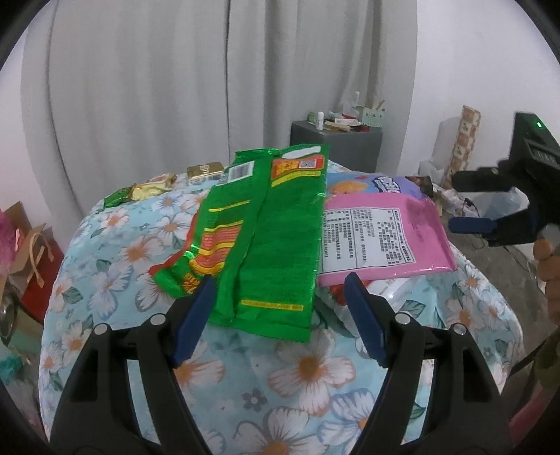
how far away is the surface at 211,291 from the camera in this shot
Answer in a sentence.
Looking through the camera, the surface at 211,291 is about 4.1 in away.
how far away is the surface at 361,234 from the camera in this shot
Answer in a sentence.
Looking through the camera, the surface at 361,234 is about 6.5 in away.
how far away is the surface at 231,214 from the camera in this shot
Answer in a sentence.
Looking through the camera, the surface at 231,214 is about 9.0 in away.
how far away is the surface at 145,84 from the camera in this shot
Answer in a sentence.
Looking through the camera, the surface at 145,84 is about 27.5 in away.
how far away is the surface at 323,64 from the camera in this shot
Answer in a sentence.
Looking through the camera, the surface at 323,64 is about 42.3 in away.
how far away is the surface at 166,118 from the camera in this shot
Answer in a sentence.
Looking through the camera, the surface at 166,118 is about 33.3 in away.
